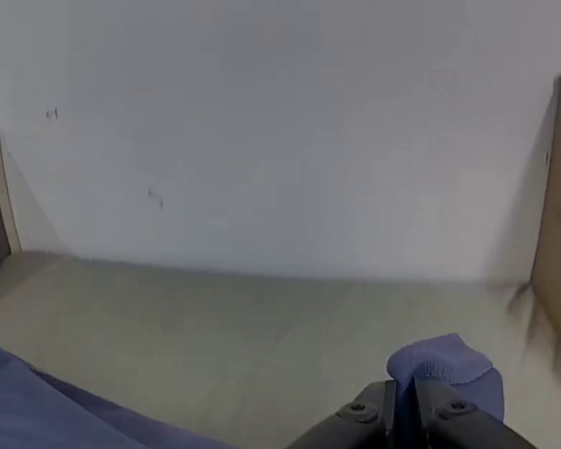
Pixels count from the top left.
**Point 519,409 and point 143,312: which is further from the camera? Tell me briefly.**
That's point 143,312.

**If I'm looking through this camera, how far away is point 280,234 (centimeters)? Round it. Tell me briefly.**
It's roughly 96 centimeters from the lens.

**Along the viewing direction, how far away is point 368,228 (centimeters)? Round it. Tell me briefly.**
The depth is 90 centimeters.

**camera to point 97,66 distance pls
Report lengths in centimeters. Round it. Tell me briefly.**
Around 94 centimeters.

